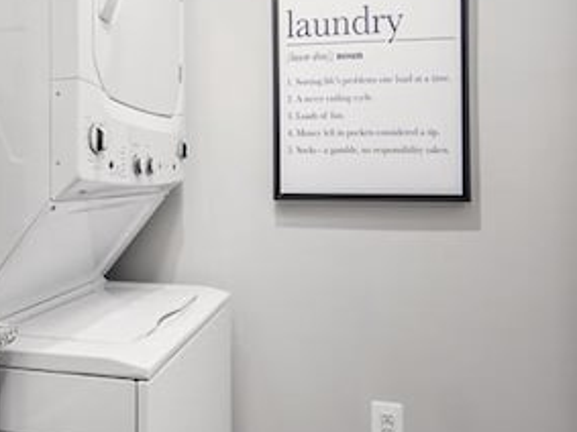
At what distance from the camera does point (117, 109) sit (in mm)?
1439

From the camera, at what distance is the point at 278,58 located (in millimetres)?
2063

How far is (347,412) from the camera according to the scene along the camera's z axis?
7.02 ft

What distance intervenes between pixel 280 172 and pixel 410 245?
1.59 feet

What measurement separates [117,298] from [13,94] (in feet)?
2.72

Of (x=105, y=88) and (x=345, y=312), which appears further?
(x=345, y=312)

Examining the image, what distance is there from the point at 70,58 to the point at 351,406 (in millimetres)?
1477

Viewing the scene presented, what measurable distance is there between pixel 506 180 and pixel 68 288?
4.60 ft

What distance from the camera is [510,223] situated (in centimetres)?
204

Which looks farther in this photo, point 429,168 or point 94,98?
point 429,168

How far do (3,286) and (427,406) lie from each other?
1401 millimetres

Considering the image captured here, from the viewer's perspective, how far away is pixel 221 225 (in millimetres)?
2152

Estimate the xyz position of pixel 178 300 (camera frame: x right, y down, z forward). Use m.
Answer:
(-0.35, 0.26, 1.90)

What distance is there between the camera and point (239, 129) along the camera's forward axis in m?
2.12

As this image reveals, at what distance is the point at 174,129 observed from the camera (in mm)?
1905

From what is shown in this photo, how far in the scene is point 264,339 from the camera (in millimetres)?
2156

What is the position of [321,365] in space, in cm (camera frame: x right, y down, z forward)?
(10, 50, 214)

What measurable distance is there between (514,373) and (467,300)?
0.85ft

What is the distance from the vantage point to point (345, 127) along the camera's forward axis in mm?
2056

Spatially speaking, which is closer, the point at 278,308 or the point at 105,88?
the point at 105,88

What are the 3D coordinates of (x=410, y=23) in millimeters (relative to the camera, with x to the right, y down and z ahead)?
(381, -620, 2001)
